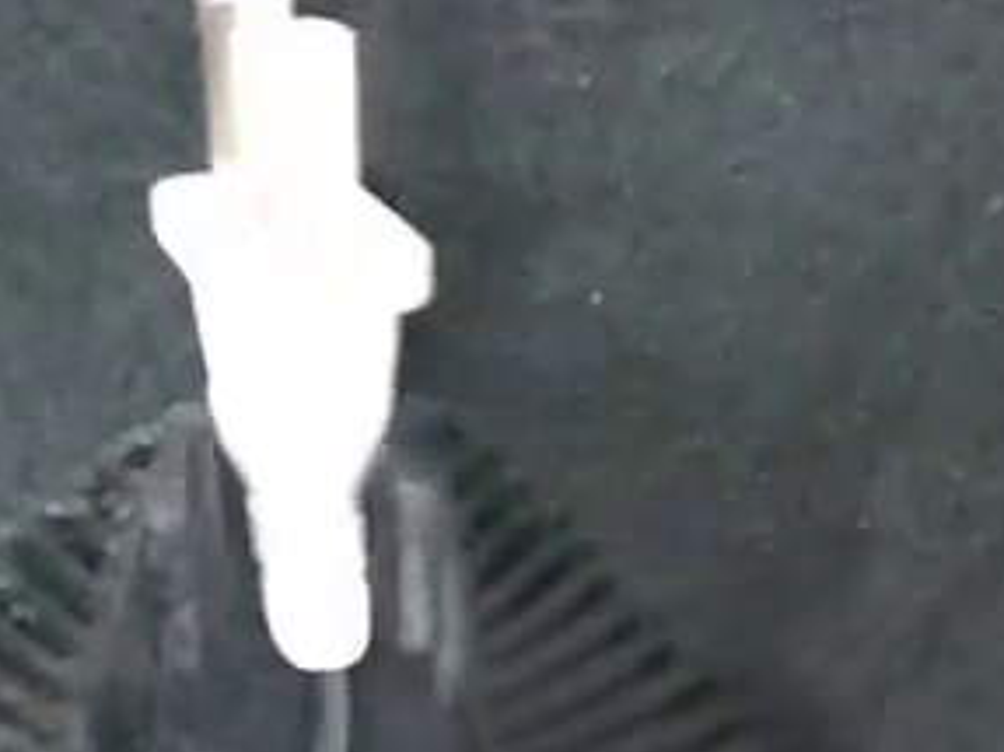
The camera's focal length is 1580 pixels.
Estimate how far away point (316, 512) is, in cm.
12.1
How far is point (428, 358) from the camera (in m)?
0.127
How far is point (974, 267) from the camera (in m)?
0.127
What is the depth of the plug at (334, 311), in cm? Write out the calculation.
Actual size ≈ 1.8 cm
Edge pixels: (205, 350), (433, 282)
Apparent size = √((433 − 205)² + (350 − 282)²) = 238 px
Distance from the camera = focal length × actual size / apparent size = 1580 × 1.8 / 238 = 11.9 cm
